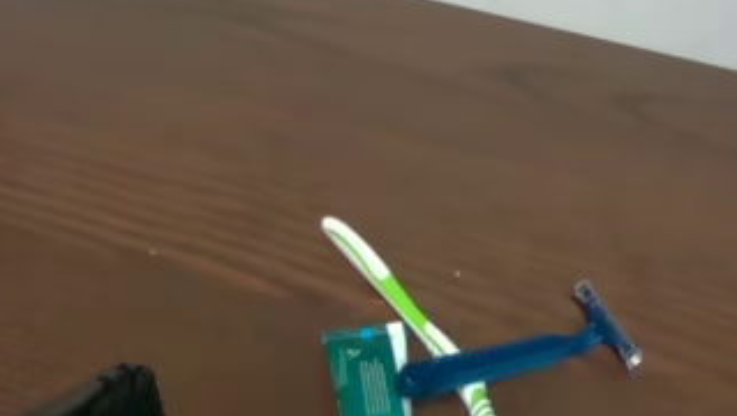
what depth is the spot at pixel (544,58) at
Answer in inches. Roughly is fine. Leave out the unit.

22

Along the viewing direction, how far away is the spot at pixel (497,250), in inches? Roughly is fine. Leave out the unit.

15

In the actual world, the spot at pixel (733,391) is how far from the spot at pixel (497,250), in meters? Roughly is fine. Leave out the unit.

0.13

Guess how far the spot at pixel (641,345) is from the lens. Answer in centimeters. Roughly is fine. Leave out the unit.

33

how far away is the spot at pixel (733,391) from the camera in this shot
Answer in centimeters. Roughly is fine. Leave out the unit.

31

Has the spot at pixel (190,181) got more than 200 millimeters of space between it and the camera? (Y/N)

Y

